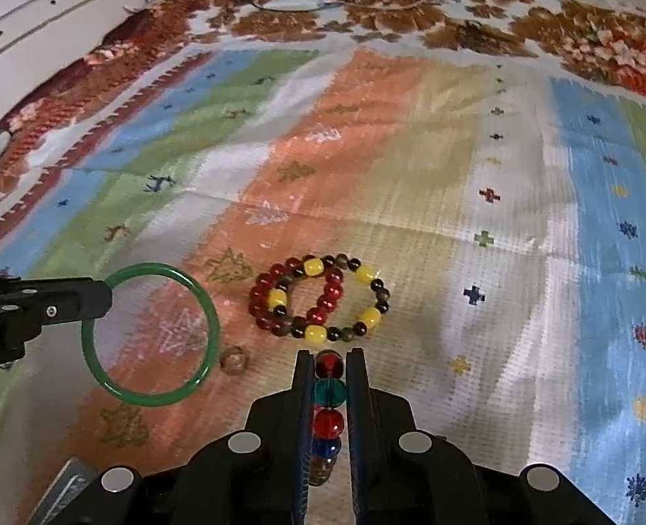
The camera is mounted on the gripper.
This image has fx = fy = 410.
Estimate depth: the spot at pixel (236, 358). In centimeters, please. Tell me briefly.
Looks like 27.2 cm.

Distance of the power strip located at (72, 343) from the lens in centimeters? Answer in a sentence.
I'd need a view that shows the power strip, and this one doesn't.

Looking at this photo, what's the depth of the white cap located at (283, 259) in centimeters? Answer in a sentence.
I'd need a view that shows the white cap, and this one doesn't.

